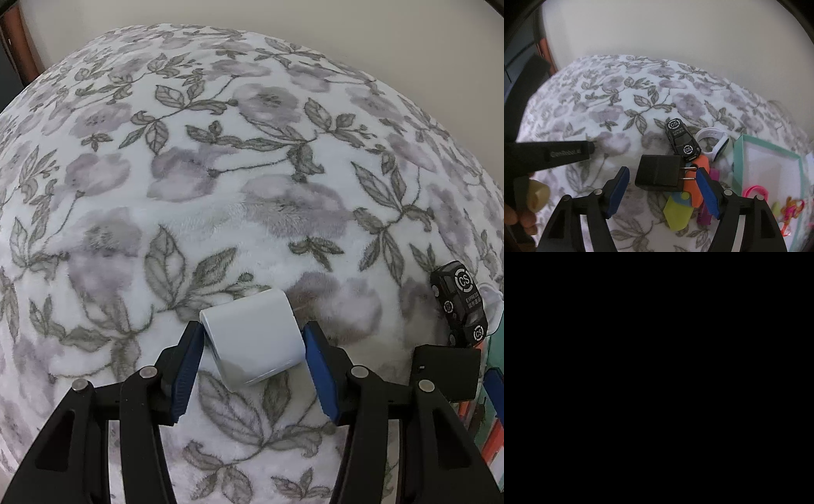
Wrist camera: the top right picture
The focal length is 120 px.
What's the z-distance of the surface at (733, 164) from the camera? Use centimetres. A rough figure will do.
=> Depth: 16 cm.
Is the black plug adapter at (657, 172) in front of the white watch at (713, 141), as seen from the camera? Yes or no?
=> Yes
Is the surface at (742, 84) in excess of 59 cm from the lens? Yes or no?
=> No
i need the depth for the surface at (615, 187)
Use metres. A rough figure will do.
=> 0.08 m or so.
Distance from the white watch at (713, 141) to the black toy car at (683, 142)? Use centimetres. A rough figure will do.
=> I get 7 cm.
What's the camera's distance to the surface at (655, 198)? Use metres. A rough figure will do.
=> Depth: 0.14 m.
